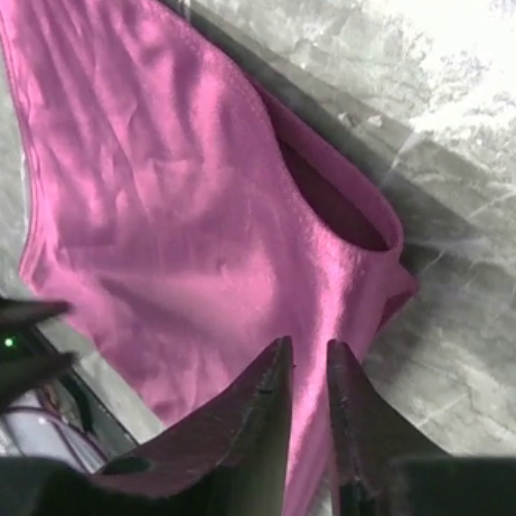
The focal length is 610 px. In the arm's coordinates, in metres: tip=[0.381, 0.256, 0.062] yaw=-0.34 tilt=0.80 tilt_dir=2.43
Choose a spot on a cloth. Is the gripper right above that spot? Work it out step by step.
Cloth: pixel (201, 229)
Going straight down, the gripper lands at: (408, 286)
Error right in the picture ~ -0.100 m
Error up in the picture ~ -0.022 m, after correcting for the viewing angle (in raw pixels, the point is above the landing spot)
Picture right, in the arm's axes = (cos(yaw), sin(yaw)) = (cos(-0.34), sin(-0.34)) = (0.943, -0.333)
Picture up, in the arm's axes = (-sin(yaw), cos(yaw)) = (0.333, 0.943)
Move = error right * picture right + error up * picture up = -0.100 * (0.943, -0.333) + (-0.022) * (0.333, 0.943) = (-0.102, 0.013) m
Target = tip + move = (0.381, 0.256) + (-0.102, 0.013) = (0.279, 0.269) m
Length of the move = sqrt((-0.102)**2 + 0.013**2) = 0.103 m
Lined up (within 0.02 m)? 0.103 >= 0.02, so no
